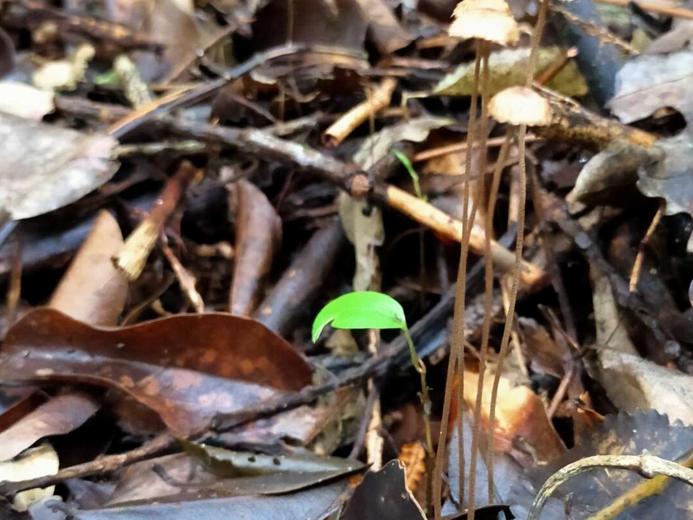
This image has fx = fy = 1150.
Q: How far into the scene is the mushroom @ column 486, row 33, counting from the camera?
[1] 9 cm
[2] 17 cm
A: [2]
